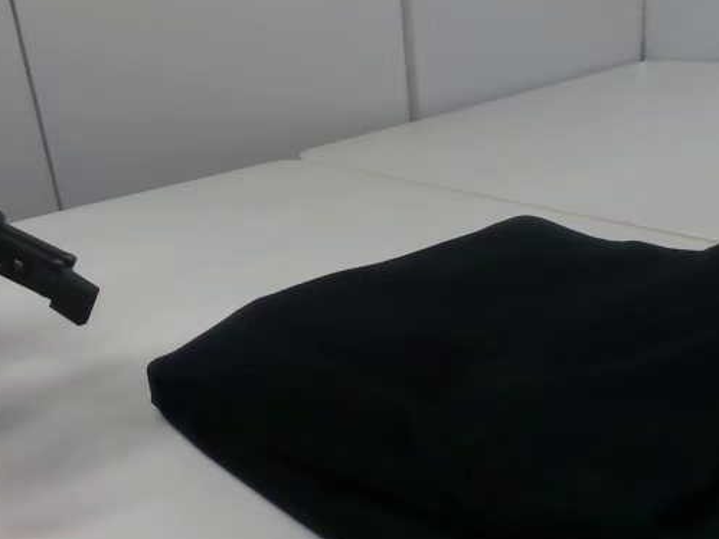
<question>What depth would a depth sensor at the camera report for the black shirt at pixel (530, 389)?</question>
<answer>~383 millimeters</answer>
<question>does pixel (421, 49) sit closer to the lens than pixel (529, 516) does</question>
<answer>no</answer>
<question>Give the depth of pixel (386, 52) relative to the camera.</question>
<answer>~1006 millimeters</answer>
